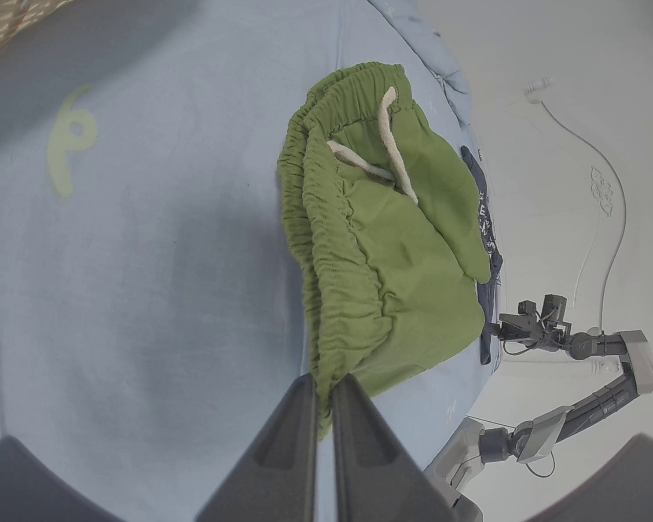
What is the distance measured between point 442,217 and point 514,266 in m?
0.912

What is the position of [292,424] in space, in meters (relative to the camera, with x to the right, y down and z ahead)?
(-0.011, 0.051, 0.061)

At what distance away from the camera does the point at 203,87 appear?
0.096m

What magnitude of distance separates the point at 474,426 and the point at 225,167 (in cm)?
68.7

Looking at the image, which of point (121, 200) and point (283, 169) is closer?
point (121, 200)

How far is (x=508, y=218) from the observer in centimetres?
84.5

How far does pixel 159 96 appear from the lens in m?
0.080

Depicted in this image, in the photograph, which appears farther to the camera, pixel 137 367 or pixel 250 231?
pixel 250 231

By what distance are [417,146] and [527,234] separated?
1003 mm

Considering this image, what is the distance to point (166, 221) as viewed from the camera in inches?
3.34

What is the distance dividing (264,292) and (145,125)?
0.332 ft

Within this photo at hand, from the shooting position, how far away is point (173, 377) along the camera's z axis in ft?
0.255

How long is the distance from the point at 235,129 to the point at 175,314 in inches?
3.95

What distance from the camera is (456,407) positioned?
0.342 metres

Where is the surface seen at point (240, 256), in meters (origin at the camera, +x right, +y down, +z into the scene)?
(-0.042, -0.002, 0.108)

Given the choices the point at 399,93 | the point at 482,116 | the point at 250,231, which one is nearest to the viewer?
the point at 250,231

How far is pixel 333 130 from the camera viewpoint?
139 mm

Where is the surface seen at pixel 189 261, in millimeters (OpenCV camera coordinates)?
(-60, 0, 91)

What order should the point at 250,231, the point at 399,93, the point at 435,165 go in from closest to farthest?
the point at 250,231 → the point at 399,93 → the point at 435,165

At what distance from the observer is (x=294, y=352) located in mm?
123

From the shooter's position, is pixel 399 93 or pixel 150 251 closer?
pixel 150 251

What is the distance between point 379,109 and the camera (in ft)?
0.442

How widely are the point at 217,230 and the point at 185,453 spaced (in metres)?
0.106
